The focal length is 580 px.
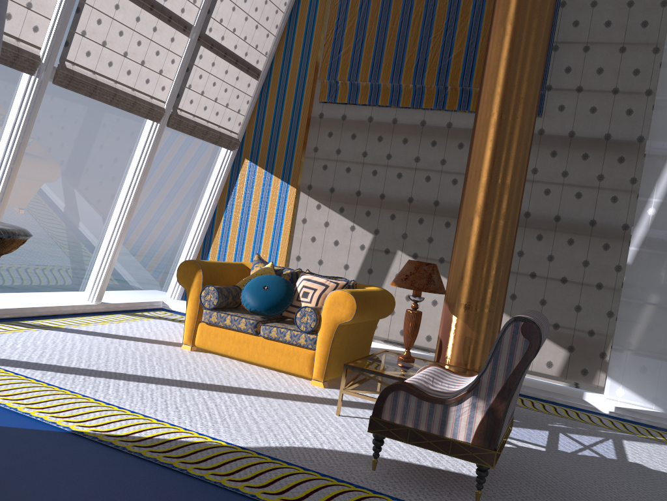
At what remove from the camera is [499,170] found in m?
4.61

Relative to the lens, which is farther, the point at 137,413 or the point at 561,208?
the point at 561,208

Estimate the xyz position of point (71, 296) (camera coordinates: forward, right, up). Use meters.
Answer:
(12.50, -5.93, -0.86)

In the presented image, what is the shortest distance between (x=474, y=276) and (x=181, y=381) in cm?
240

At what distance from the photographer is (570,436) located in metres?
4.48

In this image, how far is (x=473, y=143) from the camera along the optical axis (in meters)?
4.78

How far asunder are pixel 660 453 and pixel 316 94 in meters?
5.31

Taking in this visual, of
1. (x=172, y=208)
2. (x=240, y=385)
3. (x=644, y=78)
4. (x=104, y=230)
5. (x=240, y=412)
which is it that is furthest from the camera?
(x=172, y=208)

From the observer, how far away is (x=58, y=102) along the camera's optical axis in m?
26.0

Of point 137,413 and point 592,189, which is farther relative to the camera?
point 592,189

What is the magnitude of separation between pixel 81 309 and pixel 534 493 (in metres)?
5.01

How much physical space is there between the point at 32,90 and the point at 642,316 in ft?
19.4

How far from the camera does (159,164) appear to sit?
30.2 m

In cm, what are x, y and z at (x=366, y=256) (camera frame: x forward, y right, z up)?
(692, 24, 1)

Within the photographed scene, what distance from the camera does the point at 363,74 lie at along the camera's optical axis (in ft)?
22.5

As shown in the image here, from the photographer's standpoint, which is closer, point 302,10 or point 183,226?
point 302,10

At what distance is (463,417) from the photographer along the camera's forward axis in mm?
2904

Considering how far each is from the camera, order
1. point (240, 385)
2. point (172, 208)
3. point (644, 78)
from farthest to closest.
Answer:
point (172, 208) > point (644, 78) > point (240, 385)

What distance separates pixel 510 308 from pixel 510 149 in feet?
7.35

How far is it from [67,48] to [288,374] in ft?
11.1

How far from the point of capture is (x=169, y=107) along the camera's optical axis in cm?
622

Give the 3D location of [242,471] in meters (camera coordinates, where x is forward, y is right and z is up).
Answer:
(2.85, -0.51, -1.06)

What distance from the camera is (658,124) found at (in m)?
5.67
